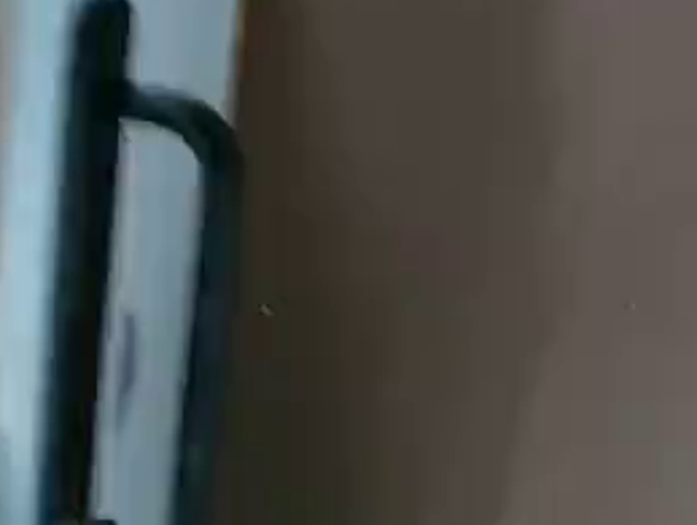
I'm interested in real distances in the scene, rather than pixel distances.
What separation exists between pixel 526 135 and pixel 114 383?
7.29 inches

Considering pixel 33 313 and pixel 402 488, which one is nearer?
pixel 33 313

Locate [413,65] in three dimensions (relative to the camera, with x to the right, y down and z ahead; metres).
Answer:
(0.023, -0.070, 0.370)

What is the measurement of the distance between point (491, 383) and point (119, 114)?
0.209 metres

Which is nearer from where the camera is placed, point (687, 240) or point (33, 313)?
point (33, 313)

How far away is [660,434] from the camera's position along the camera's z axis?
38.6 centimetres

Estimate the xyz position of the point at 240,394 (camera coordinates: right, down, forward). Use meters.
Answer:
(-0.039, 0.049, 0.407)

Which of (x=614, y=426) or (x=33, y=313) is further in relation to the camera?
(x=614, y=426)

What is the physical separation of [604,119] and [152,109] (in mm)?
194

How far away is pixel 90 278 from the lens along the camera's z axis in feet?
0.724

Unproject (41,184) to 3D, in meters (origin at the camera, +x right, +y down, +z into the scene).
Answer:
(-0.055, -0.015, 0.199)

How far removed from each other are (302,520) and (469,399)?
0.082 meters

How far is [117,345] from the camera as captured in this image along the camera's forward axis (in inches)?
9.89

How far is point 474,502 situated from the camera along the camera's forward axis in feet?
1.325

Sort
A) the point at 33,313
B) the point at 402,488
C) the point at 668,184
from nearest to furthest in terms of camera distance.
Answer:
the point at 33,313 → the point at 668,184 → the point at 402,488

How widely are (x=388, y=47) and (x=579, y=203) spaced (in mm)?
89

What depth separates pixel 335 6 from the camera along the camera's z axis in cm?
36.9

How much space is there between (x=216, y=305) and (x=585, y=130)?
0.593 feet

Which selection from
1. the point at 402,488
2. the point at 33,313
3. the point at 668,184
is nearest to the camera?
the point at 33,313

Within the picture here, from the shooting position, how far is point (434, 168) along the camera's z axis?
0.376 m

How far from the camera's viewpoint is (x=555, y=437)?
1.289 feet

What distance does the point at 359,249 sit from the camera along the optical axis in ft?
1.268

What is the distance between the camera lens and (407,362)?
1.294 ft
